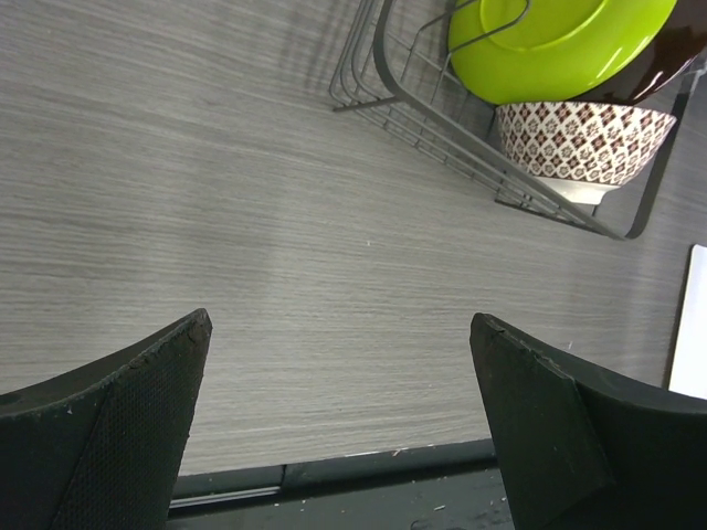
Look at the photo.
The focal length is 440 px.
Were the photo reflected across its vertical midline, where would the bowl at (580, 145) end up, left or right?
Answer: Left.
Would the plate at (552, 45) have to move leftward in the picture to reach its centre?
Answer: Yes.
